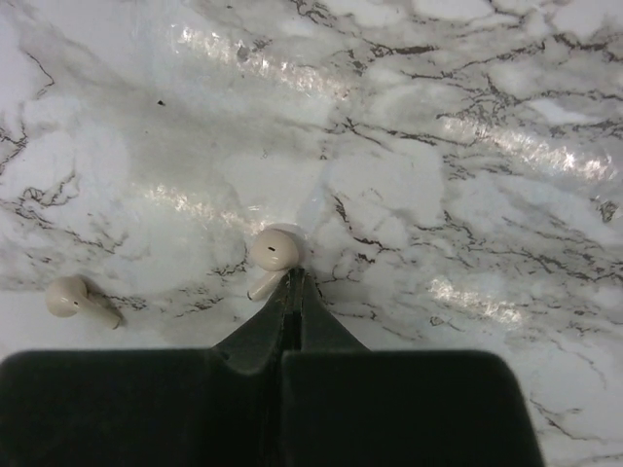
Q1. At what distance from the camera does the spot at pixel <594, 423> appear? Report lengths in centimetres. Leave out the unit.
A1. 15.0

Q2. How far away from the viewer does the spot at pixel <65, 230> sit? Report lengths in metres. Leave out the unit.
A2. 0.162

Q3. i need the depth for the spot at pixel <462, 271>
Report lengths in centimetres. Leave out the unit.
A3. 14.2

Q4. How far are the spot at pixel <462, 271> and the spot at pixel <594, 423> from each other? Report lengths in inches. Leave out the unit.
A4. 3.3

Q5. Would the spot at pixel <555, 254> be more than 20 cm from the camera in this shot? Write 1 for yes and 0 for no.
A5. 0

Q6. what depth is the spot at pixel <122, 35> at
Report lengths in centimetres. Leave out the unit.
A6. 13.7

